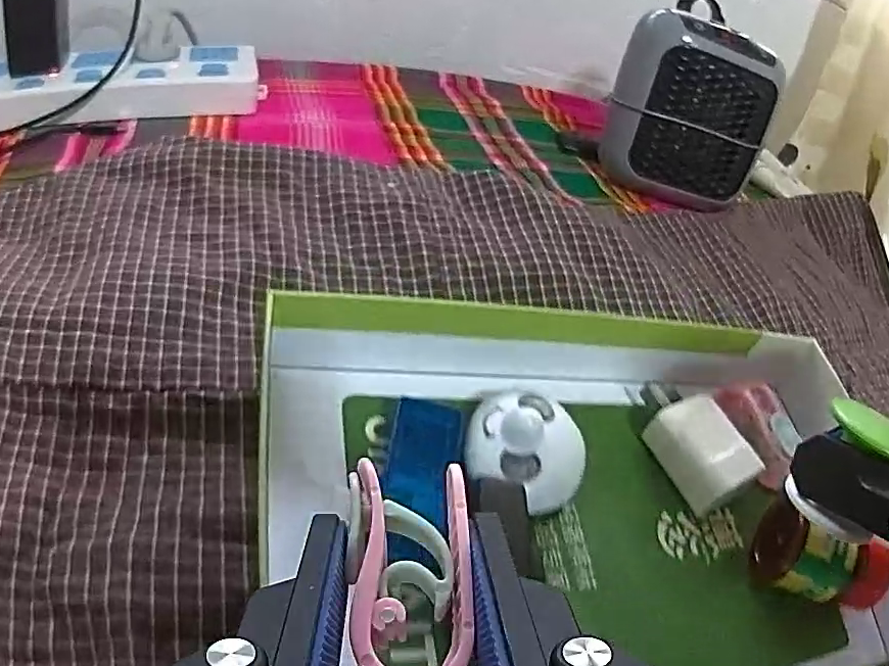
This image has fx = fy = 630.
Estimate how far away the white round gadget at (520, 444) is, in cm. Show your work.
True span ≈ 4.1 cm
Edge pixels: (472, 416), (581, 480)
Span in the image = √((581 - 472)² + (480 - 416)²) = 126 px
Distance = focal length × true span / span in the image = 630 × 4.1 / 126 = 20.5 cm
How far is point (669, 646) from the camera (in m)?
0.172
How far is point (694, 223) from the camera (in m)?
0.350
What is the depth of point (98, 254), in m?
0.231
